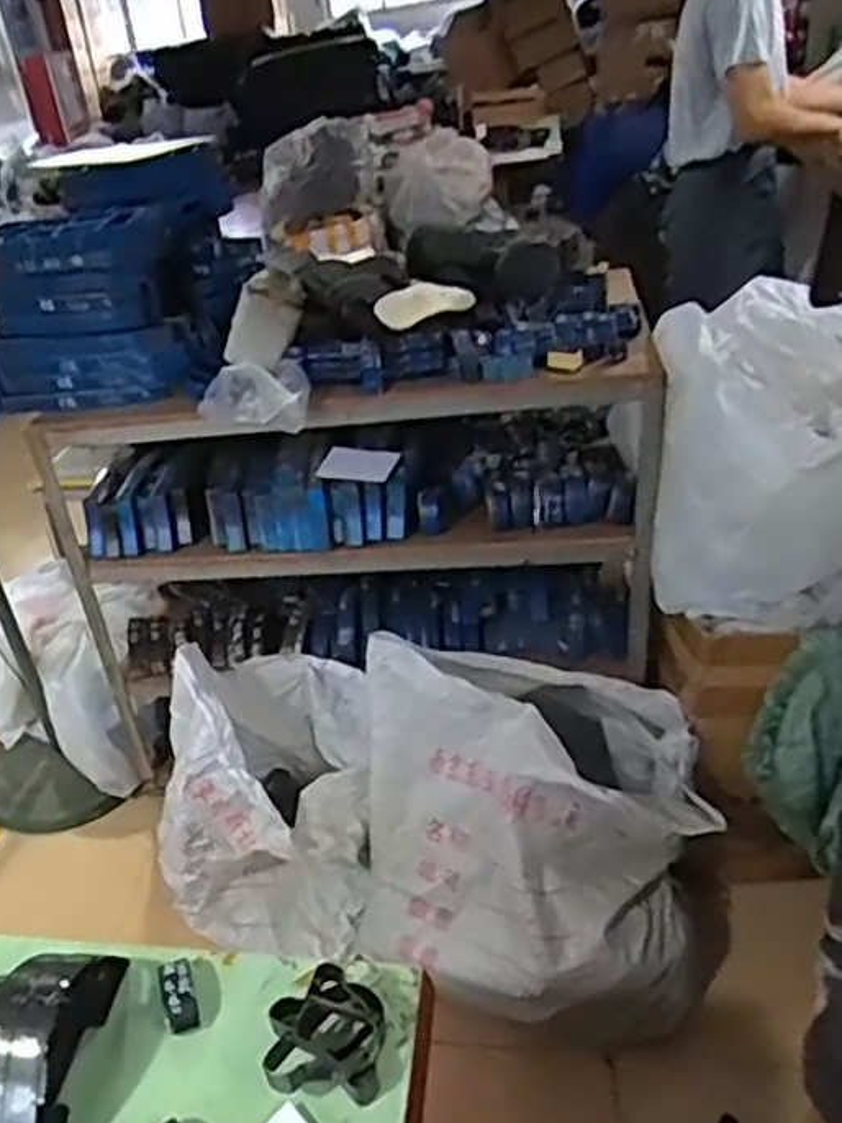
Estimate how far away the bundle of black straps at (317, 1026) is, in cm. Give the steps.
Opposite edges: (326, 964), (327, 1086)
True span ≈ 11.9 cm
Span in the image = √((327 − 326)² + (1086 − 964)²) = 122 px
Focal length ≈ 950 px
Depth = focal length × true span / span in the image = 950 × 11.9 / 122 = 92.7 cm
